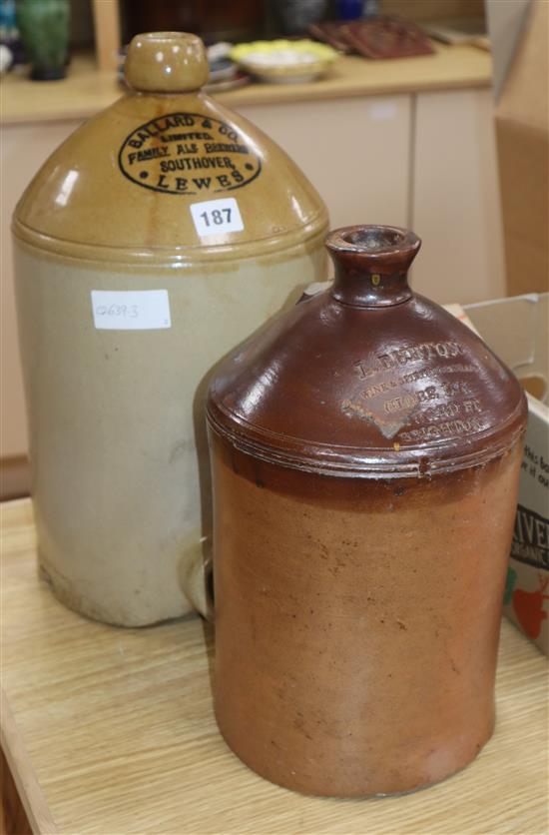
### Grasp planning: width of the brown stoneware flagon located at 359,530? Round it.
20 cm.

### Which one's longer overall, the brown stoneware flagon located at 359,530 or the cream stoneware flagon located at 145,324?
The cream stoneware flagon.

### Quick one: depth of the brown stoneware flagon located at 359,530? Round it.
110 cm.

